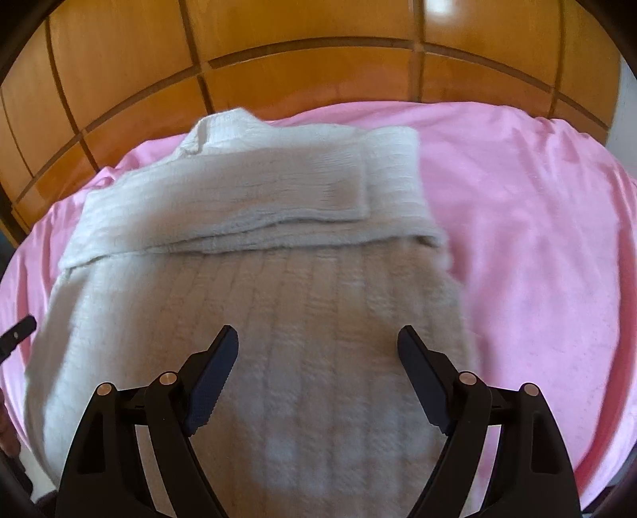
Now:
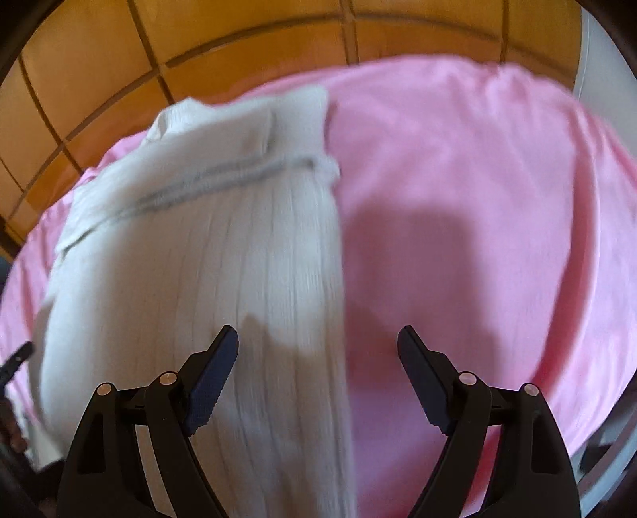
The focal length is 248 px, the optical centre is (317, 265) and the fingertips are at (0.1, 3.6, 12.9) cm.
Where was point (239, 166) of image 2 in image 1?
[331, 221]
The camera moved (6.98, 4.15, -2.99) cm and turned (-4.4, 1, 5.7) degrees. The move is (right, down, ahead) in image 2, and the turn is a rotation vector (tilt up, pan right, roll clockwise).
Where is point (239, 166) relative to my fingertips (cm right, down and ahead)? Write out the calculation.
In image 1: (331, 221)
Lens distortion: too large to triangulate
Depth by eye ≈ 19.7 cm
Right of the camera ≈ -6.8 cm
Down from the camera ≈ -8.7 cm
Offset = (right, down, depth) − fingertips = (-6.8, -8.7, 19.7) − (0.1, 3.6, 12.9) = (-6.9, -12.3, 6.8) cm
Would closing now pinch that exact spot? no
